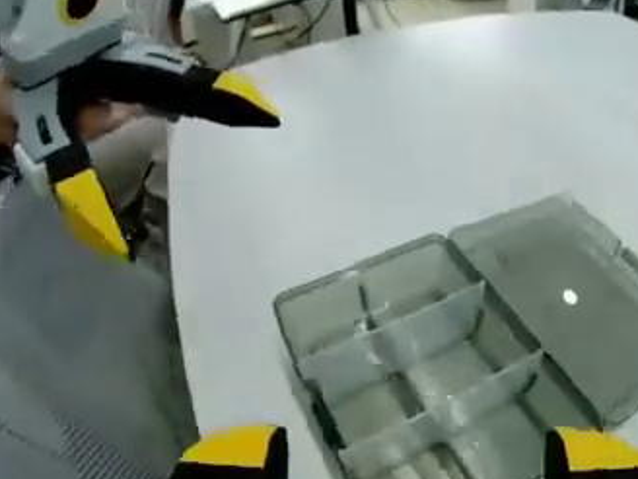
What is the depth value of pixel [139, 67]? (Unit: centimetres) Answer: 21.7 cm
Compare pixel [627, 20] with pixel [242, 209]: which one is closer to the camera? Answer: pixel [242, 209]
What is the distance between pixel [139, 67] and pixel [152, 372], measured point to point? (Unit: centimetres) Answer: 20.6 cm
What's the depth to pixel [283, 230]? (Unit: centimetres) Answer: 35.9 cm
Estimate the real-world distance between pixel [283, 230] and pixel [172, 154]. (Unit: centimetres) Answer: 25.5 cm
